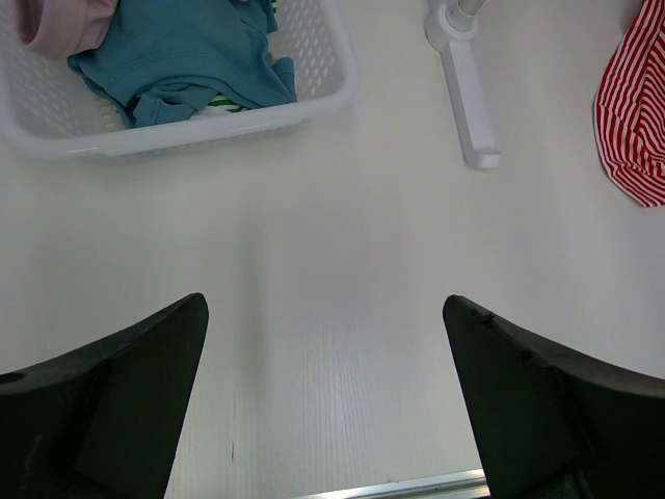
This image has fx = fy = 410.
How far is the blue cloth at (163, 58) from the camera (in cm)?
34.7
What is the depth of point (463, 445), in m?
0.38
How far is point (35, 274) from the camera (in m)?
0.33
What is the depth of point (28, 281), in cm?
33.0
